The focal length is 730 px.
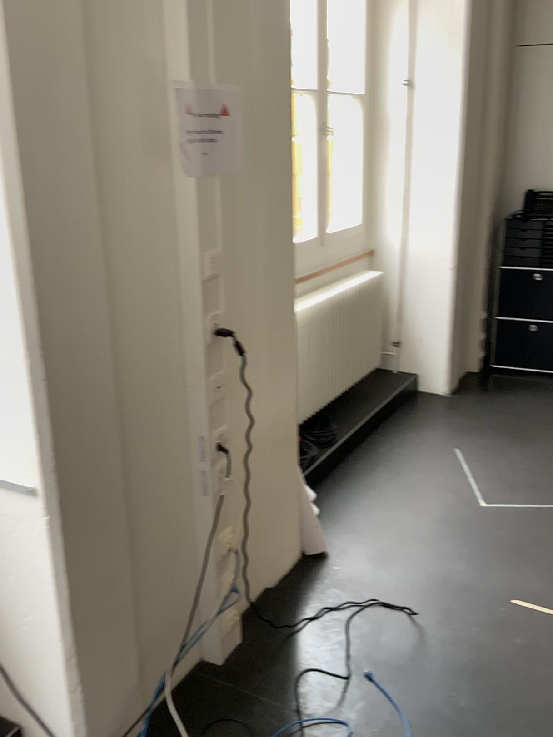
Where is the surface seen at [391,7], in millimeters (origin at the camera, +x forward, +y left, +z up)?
(4025, -643, 2024)

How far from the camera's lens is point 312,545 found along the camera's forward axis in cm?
295

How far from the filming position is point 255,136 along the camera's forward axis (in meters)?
2.25

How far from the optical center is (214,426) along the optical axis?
227 centimetres

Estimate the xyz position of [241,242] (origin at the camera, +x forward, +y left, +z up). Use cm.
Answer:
(227, 11, 39)

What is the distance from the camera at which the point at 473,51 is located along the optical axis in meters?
4.18

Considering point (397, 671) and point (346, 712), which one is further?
point (397, 671)

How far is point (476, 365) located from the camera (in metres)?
4.97

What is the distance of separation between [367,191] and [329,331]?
3.48 feet

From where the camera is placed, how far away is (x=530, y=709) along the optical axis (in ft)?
6.98

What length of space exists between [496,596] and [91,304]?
1815 millimetres

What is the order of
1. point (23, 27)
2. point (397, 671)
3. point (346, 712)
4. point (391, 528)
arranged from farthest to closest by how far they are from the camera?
1. point (391, 528)
2. point (397, 671)
3. point (346, 712)
4. point (23, 27)

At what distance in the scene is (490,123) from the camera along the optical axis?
15.6 ft

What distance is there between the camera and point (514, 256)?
4903 mm

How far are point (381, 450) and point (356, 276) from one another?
1026mm

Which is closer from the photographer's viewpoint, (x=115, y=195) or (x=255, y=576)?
(x=115, y=195)

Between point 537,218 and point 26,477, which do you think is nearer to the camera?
point 26,477

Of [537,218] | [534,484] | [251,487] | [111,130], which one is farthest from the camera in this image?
[537,218]

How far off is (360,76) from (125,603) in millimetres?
3330

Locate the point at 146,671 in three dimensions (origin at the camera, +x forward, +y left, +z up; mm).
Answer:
(2124, 374, -870)

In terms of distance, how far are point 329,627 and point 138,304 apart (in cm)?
131

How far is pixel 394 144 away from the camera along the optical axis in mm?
4280

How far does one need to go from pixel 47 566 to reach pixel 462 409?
3152mm
